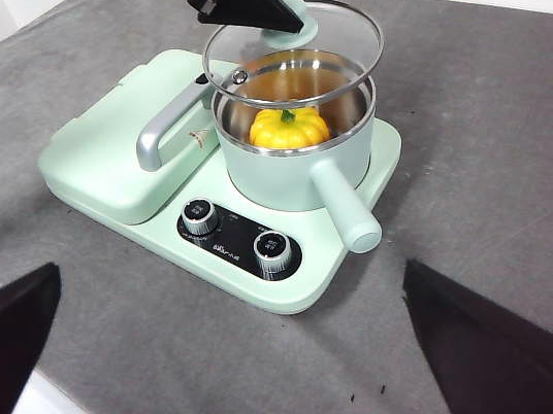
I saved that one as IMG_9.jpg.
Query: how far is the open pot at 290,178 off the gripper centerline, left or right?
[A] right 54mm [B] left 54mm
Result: A
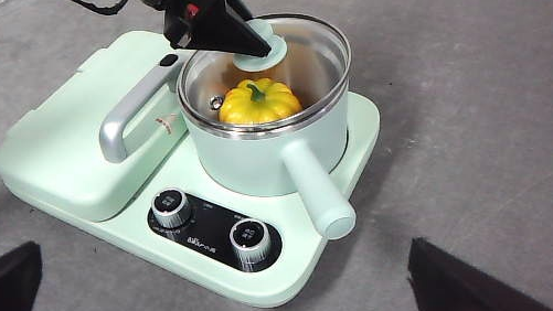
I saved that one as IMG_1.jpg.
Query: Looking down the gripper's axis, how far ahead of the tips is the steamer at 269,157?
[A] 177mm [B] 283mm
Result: B
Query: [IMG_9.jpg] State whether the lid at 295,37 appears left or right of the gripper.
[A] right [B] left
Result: A
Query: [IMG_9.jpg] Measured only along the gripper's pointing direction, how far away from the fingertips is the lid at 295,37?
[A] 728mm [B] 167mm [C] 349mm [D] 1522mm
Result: C
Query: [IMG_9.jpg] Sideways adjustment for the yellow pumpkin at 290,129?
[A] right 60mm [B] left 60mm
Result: A
